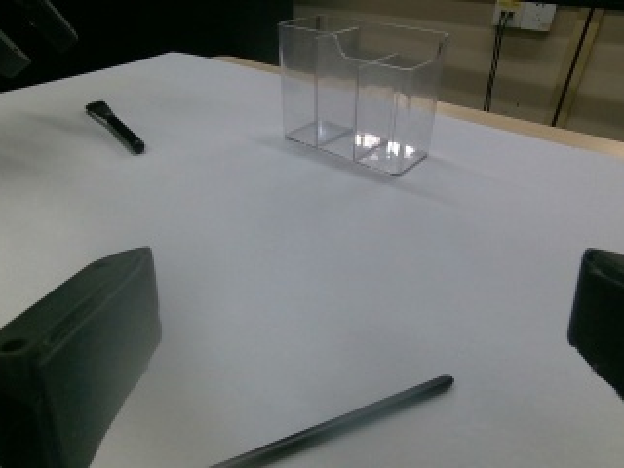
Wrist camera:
- Pixel (585, 383) is it farther from camera than pixel (88, 137)?
- no
- which is deeper pixel (334, 262) or pixel (219, 182)
- pixel (219, 182)
- In this image, is pixel (153, 340) over 20 centimetres away from the camera?
- no
